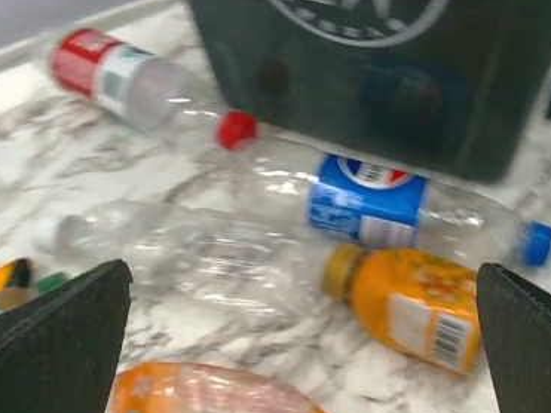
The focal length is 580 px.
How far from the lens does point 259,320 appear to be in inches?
16.17

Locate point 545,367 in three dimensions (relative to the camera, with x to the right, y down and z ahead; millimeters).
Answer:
(48, 29, 99)

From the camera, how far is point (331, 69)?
41.0 centimetres

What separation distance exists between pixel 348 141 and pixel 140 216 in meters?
0.178

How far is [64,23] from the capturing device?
0.651 metres

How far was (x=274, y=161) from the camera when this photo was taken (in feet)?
1.395

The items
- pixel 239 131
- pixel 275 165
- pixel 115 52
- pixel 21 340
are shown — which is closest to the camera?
pixel 21 340

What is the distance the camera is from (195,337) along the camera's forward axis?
1.344ft

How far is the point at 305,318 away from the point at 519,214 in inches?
7.23

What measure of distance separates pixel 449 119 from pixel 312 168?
4.05 inches

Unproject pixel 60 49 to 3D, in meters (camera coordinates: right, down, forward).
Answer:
(-0.184, -0.135, 0.516)

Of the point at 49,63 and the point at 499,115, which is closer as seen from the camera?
the point at 499,115

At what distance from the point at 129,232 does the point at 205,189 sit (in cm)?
6.9

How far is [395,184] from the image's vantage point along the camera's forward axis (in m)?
0.396

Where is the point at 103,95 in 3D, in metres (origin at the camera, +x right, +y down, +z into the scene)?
(-0.143, -0.093, 0.501)

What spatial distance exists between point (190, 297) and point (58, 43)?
0.259 metres

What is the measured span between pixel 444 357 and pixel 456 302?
1.40 inches

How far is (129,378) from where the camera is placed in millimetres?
332

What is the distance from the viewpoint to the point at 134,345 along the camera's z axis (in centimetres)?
41.2

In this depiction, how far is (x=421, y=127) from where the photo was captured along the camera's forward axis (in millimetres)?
422

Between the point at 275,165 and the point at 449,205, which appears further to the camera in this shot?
the point at 275,165

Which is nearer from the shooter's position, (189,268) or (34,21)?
(189,268)

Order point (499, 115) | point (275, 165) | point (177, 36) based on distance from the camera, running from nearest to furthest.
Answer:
point (499, 115) < point (275, 165) < point (177, 36)
